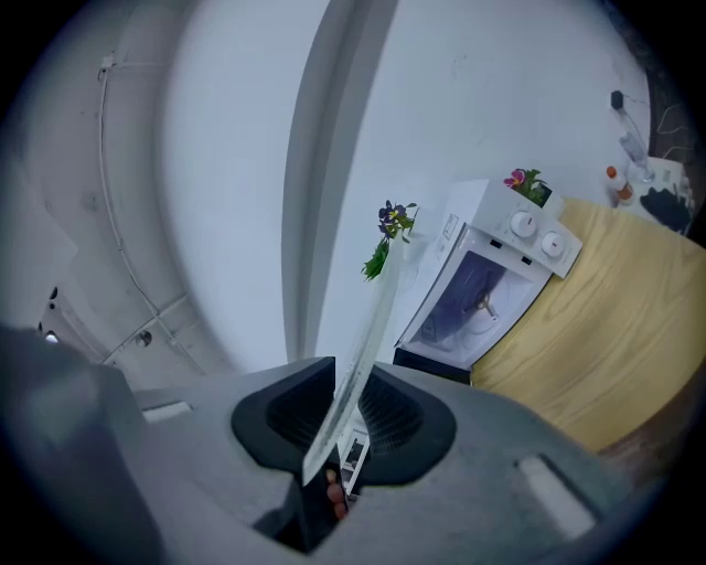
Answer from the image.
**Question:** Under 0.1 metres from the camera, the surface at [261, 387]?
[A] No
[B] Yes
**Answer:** [B] Yes

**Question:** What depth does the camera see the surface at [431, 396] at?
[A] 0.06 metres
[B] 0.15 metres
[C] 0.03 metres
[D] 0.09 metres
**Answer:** [A] 0.06 metres

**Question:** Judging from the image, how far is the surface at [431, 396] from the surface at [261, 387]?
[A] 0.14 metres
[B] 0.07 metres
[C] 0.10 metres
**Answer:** [B] 0.07 metres

